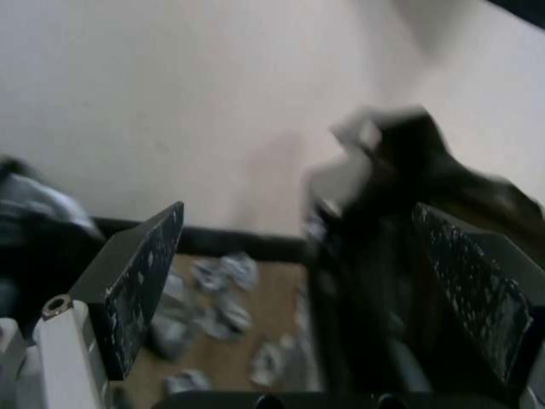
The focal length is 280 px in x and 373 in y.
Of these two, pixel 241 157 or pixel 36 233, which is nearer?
pixel 36 233

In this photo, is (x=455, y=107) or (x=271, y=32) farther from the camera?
(x=455, y=107)

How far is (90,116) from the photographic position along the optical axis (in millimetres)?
325

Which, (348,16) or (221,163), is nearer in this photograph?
(348,16)

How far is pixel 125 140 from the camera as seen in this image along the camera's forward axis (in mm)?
349

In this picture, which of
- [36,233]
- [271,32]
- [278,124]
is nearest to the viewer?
[36,233]

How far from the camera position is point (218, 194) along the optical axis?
0.42 metres

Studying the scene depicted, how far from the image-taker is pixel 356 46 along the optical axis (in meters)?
0.32

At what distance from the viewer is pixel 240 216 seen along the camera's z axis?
45.7cm

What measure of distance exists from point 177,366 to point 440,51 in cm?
46.5

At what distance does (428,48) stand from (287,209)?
258 millimetres

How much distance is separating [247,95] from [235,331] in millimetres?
270

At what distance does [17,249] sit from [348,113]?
1.230 ft

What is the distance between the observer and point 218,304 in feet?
1.47

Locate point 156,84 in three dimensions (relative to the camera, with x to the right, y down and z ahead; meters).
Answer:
(-0.133, -0.102, 0.316)

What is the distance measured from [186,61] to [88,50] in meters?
0.10

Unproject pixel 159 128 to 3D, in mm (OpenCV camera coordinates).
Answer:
(-142, -71, 347)

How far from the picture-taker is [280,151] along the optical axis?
39.5 cm

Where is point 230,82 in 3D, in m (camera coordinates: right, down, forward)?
(-0.051, -0.107, 0.327)

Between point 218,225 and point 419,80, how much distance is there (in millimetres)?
334

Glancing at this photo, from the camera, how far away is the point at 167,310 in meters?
0.33

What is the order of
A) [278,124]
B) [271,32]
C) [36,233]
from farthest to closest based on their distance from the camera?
[278,124] → [271,32] → [36,233]

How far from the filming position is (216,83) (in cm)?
32.5
